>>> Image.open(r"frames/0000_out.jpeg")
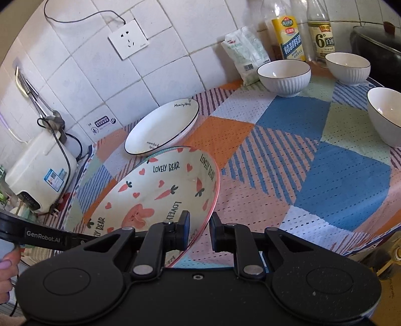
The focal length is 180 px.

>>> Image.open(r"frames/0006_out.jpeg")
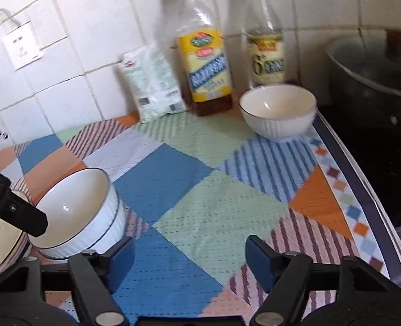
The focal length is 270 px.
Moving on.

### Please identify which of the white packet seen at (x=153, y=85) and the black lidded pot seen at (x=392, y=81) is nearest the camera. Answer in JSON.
{"estimate": "black lidded pot"}

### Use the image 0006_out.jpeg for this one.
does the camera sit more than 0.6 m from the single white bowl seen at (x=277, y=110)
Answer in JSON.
{"estimate": false}

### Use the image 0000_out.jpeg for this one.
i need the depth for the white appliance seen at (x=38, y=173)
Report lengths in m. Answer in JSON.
{"estimate_m": 0.407}

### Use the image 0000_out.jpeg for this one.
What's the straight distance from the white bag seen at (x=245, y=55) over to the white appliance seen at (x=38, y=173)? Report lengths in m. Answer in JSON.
{"estimate_m": 0.661}

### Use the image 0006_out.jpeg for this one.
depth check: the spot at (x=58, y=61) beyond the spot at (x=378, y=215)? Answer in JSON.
{"estimate": true}

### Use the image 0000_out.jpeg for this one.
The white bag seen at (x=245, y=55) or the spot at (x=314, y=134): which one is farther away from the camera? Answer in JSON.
{"estimate": "white bag seen at (x=245, y=55)"}

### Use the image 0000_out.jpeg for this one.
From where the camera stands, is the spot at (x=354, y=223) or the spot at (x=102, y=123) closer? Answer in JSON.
{"estimate": "spot at (x=354, y=223)"}

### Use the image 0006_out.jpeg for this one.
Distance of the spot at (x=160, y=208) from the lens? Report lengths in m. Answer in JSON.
{"estimate_m": 0.346}

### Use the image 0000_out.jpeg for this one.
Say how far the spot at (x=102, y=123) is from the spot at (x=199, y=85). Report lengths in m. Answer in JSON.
{"estimate_m": 0.353}

